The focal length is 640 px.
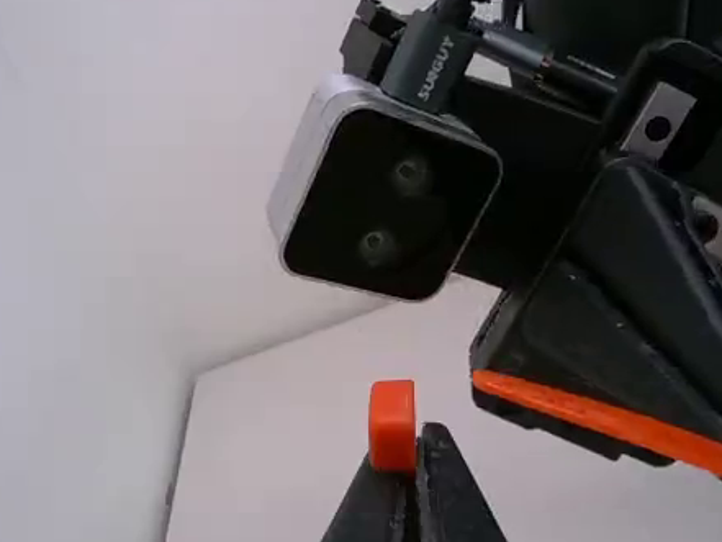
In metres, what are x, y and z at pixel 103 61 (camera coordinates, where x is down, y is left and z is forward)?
(-0.267, 0.326, 0.820)

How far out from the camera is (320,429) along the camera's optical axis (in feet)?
2.639

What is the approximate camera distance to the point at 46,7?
78.5 cm

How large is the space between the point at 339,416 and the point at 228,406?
0.189 m

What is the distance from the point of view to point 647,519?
0.542 m

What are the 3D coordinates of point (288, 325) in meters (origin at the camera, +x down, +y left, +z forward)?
(0.083, 0.110, 1.016)

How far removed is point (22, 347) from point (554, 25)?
605mm

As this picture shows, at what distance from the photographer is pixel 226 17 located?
812 mm

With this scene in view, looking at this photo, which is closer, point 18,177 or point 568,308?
point 568,308

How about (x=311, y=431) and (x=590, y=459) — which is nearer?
(x=590, y=459)

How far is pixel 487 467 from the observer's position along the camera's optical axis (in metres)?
0.656

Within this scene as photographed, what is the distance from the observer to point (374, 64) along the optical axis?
0.143 meters

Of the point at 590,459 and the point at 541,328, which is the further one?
the point at 590,459

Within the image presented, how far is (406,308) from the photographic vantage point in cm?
97.4

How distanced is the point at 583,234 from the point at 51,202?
0.791m

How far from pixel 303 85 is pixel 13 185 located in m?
0.368

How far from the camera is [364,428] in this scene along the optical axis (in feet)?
2.542
